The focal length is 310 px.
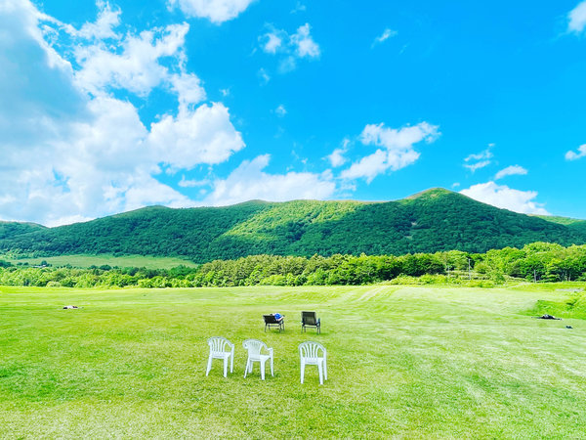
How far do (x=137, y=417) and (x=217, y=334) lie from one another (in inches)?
348

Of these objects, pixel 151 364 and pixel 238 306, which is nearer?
pixel 151 364

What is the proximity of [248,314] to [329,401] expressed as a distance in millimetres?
17137

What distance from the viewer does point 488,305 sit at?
115 feet

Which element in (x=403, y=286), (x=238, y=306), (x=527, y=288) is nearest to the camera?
(x=238, y=306)

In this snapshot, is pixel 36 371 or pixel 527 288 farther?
pixel 527 288

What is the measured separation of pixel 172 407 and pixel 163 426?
94cm

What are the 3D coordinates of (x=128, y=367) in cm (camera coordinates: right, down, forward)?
(-528, 472, 988)

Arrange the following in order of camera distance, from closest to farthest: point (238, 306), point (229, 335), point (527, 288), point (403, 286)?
point (229, 335), point (238, 306), point (527, 288), point (403, 286)

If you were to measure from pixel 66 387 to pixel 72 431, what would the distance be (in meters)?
2.82

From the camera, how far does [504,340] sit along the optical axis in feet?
49.5

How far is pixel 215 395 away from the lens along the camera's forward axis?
26.1 ft

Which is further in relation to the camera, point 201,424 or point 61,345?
point 61,345

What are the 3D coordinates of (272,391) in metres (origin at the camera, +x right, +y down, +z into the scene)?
(-0.54, 4.60, 8.27)

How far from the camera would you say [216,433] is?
237 inches

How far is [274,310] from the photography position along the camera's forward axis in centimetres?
2850

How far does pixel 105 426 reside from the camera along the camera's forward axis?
242 inches

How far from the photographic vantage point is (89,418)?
6.44 meters

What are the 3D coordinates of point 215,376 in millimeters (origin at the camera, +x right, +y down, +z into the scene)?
(-2361, 4766, 9359)

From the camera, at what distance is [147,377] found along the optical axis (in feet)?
29.5

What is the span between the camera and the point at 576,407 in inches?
307

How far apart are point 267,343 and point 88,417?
26.7 feet

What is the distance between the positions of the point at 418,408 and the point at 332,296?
43476 millimetres
